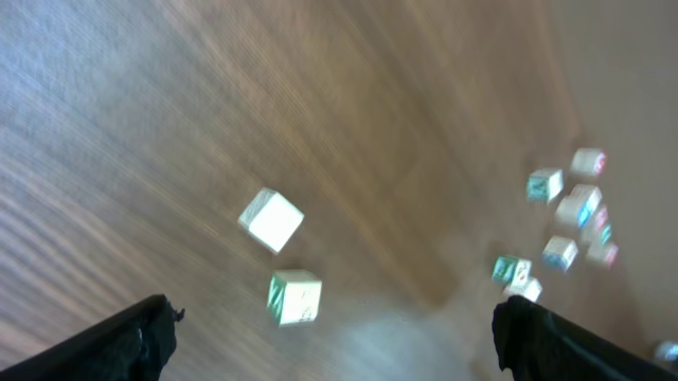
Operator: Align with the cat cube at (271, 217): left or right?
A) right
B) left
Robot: B
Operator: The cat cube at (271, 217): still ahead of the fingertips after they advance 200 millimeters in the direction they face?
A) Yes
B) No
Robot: B
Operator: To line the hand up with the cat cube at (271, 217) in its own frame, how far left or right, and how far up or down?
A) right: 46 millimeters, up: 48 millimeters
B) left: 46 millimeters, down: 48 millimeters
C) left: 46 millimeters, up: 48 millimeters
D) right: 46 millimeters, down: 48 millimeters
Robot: B
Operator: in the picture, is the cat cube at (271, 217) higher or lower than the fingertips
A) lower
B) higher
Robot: B
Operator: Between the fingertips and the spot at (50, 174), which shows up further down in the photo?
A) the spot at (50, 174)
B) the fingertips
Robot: B
